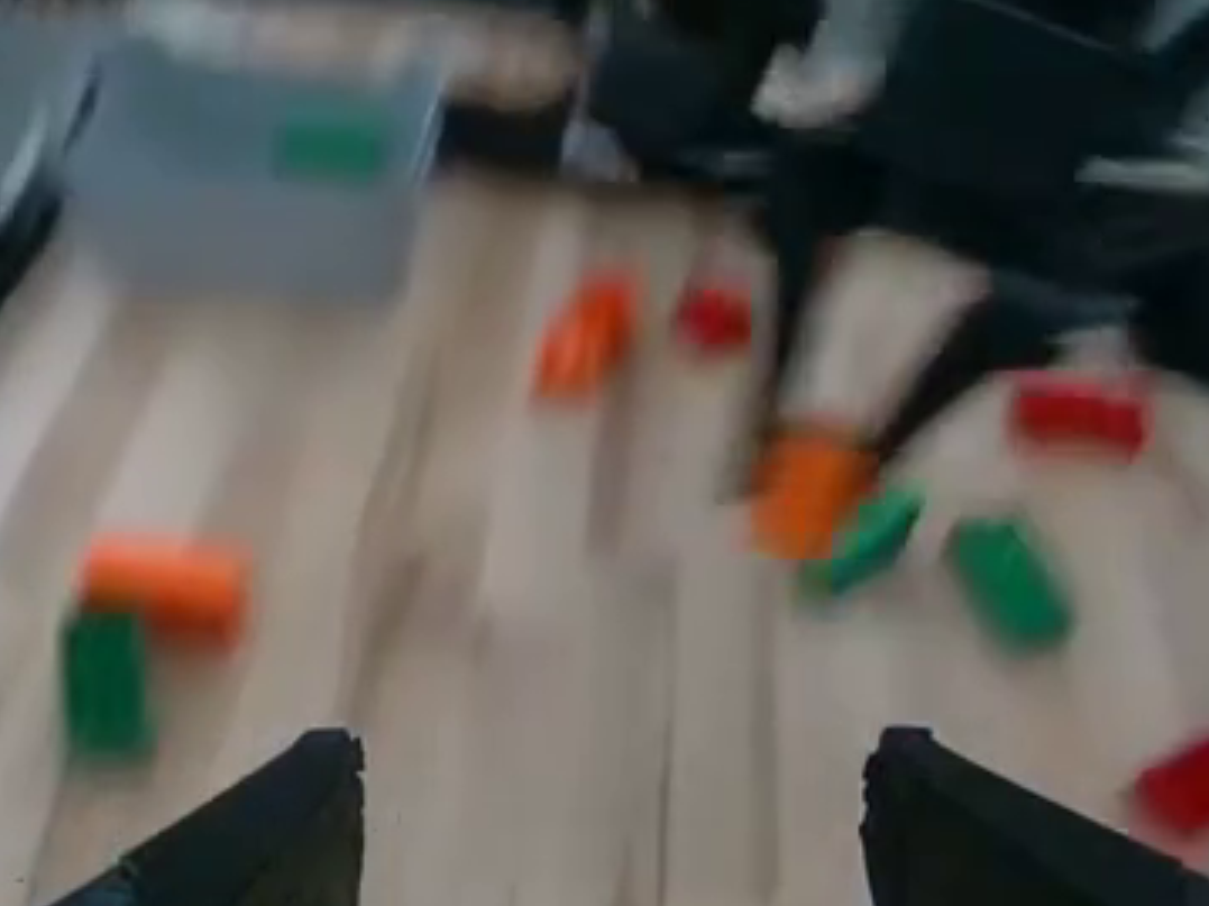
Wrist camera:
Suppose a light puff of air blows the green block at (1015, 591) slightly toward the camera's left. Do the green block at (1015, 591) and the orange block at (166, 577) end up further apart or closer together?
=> closer together
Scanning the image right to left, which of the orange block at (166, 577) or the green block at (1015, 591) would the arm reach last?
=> the orange block
